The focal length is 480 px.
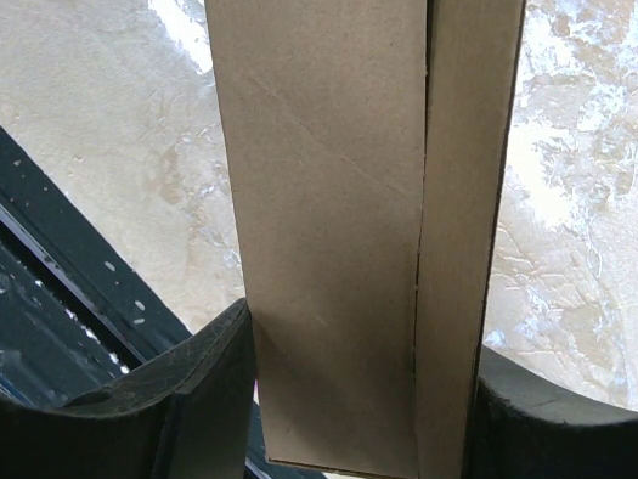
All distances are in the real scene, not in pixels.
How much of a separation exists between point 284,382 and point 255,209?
0.169 ft

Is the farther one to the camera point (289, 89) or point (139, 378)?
point (289, 89)

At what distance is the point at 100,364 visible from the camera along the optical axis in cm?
25.2

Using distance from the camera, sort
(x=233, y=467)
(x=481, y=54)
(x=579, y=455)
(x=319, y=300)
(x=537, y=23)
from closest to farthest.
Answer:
(x=579, y=455) < (x=481, y=54) < (x=233, y=467) < (x=319, y=300) < (x=537, y=23)

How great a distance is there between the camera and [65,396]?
26.0 centimetres

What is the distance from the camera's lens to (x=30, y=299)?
0.795ft

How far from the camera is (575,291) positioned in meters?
0.216

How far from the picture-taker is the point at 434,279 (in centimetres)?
10.0

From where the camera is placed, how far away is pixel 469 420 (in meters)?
0.075

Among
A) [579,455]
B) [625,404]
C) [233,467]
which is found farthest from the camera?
[625,404]

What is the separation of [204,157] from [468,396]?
0.168 meters

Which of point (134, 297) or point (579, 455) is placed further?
point (134, 297)

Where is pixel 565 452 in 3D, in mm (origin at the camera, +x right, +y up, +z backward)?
(26, -22, -48)

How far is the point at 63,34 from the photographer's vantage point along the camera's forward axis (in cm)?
20.1

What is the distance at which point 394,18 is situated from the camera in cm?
9.5

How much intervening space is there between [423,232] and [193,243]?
0.145 meters

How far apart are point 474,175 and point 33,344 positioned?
0.254m

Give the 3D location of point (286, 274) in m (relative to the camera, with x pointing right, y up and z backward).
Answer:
(-0.008, -0.009, -0.123)

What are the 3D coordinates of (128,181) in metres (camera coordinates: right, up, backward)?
(-0.086, 0.026, -0.220)

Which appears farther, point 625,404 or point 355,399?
point 625,404

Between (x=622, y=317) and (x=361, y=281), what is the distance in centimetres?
16.9

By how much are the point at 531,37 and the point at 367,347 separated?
14.0 centimetres

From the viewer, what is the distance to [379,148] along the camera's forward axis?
10.5cm
